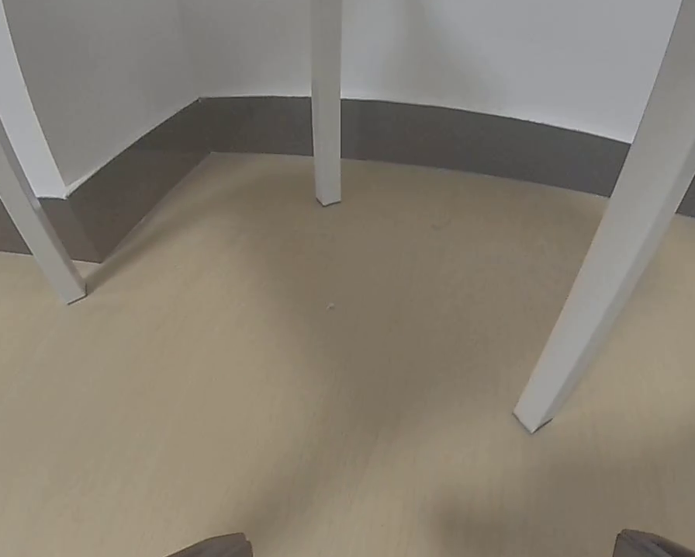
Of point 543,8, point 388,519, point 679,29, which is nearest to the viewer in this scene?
point 679,29

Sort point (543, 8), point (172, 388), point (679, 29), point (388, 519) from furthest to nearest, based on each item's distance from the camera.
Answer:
point (543, 8) → point (172, 388) → point (388, 519) → point (679, 29)

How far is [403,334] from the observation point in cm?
35.8

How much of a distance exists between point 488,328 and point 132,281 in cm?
38.9

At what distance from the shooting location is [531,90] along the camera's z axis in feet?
1.598

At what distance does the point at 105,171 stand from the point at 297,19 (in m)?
0.308

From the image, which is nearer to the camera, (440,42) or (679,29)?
(679,29)

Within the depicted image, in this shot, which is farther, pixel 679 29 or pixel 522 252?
pixel 522 252

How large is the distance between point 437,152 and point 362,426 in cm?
42.7

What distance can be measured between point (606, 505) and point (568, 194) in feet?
1.507

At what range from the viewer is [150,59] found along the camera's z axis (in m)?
0.502

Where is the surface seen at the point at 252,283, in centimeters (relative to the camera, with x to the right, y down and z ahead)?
(-9.9, 0.4, 42.4)

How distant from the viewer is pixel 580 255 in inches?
17.21

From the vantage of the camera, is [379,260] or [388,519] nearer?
[388,519]

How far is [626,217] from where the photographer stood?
0.153 meters

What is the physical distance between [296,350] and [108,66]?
412 mm

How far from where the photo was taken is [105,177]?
0.463 metres

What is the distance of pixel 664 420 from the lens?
0.266 m

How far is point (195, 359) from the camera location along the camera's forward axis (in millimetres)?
357

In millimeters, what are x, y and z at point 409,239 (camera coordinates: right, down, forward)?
(71, -46, 465)

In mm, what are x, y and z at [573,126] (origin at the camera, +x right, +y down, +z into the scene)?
(306, -225, 498)

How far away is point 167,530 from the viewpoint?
245 millimetres

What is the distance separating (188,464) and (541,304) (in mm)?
354
